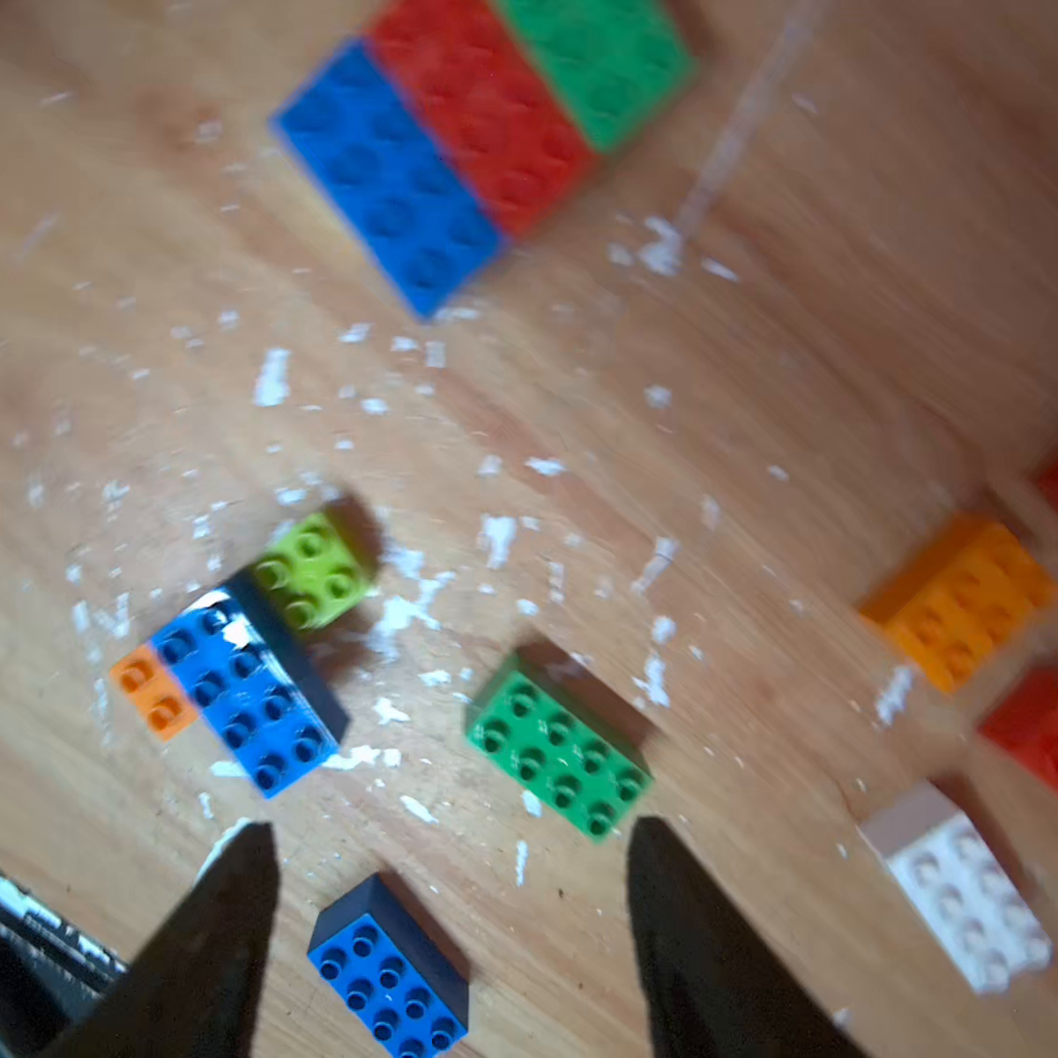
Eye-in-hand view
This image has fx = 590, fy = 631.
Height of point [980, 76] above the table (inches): 0.0
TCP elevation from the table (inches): 5.2
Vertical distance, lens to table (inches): 8.5
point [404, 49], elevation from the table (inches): 1.6
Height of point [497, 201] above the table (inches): 1.5
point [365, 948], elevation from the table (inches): 0.8
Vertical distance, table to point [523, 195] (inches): 1.5
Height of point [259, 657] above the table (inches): 1.7
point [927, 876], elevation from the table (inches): 0.9
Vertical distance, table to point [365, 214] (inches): 1.6
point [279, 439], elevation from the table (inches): 0.0
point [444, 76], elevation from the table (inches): 1.6
